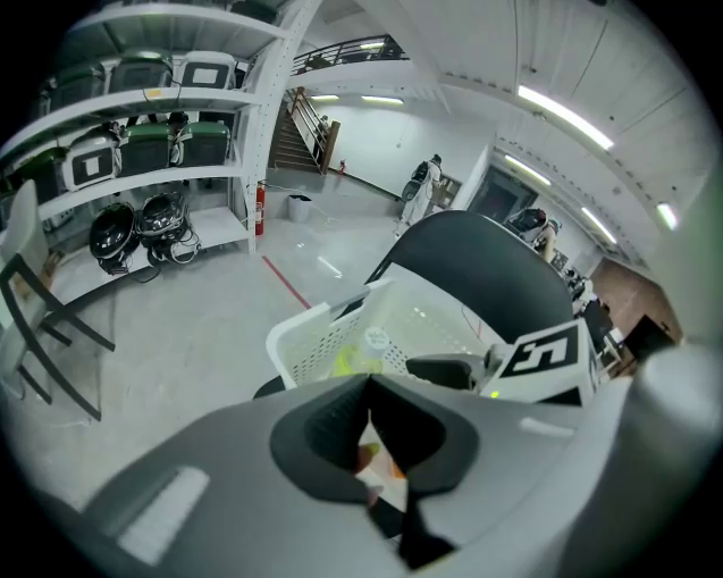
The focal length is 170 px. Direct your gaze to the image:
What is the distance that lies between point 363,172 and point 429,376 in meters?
5.175

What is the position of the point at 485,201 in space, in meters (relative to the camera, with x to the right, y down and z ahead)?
(4.191, -3.000, 4.668)

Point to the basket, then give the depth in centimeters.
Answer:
(317, 341), 22.6 centimeters

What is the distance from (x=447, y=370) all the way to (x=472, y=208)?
6.725 m

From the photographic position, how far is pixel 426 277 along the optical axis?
355mm

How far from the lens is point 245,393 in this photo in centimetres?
55.0

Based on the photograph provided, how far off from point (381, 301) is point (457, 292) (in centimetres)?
16.3

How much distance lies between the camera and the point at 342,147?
4.169m

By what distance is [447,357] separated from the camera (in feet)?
0.627

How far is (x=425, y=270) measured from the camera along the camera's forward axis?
354 mm

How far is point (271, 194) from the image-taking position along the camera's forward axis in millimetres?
1508

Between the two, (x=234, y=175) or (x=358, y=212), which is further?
(x=358, y=212)

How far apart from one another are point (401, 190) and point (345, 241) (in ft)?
9.731

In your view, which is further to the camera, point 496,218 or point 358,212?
point 496,218

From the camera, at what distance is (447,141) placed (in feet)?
9.100

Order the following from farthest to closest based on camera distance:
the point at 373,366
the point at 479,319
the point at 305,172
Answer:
the point at 305,172 → the point at 479,319 → the point at 373,366

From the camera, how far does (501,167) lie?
11.603ft

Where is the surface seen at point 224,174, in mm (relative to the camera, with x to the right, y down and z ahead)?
(-770, -639, 701)
